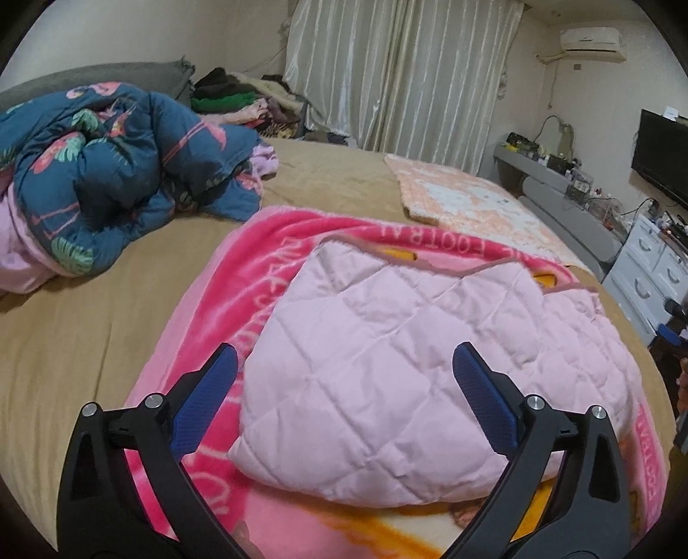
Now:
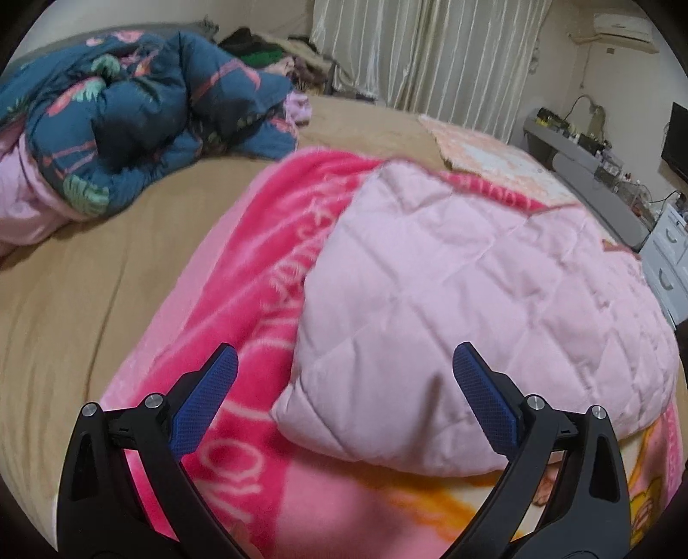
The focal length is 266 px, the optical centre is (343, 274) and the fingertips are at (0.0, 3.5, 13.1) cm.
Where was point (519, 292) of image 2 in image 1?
[425, 364]
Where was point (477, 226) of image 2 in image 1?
[400, 300]
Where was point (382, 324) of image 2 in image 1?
[297, 399]
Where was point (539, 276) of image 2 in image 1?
[446, 349]
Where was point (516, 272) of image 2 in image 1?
[424, 347]
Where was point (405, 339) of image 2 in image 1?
[313, 408]
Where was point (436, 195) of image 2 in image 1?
[367, 270]
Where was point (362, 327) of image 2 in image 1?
[283, 400]
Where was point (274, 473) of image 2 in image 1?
[238, 498]
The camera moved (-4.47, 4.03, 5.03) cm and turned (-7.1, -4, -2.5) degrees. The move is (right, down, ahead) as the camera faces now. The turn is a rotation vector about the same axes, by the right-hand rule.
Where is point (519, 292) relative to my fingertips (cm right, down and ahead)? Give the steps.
Same point in image 1: (425, 364)
Lens distortion: too large to triangulate
Estimated depth ≈ 16.0 cm
Right of the camera ≈ 12.7 cm
Down from the camera ≈ 1.3 cm
Offset = (right, down, depth) - fingertips = (12.7, 1.3, 16.0) - (0.0, 3.5, 13.1) = (12.7, -2.2, 2.9) cm
Between the fingers? no
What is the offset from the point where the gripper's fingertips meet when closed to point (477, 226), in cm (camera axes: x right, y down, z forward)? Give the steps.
Same point in image 1: (400, 300)
Lens distortion: too large to triangulate
Estimated depth ≈ 21.1 cm
Right of the camera ≈ 11.9 cm
Down from the camera ≈ -4.2 cm
Offset = (right, down, depth) - fingertips = (11.9, -4.2, 21.1) - (0.0, 3.5, 13.1) = (11.9, -7.7, 8.0) cm
Between the fingers? no
